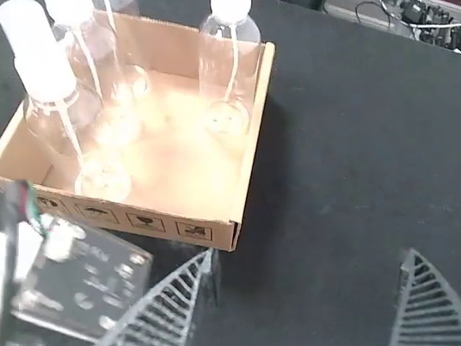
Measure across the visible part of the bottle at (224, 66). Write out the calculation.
Real size ~ 4.3 cm
Opposite edges: (200, 66), (257, 68)
Size in the image = sqrt((257 - 200)**2 + (68 - 66)**2) = 57 px
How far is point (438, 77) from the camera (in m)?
0.378
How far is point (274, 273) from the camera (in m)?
0.276
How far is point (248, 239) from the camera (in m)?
0.285
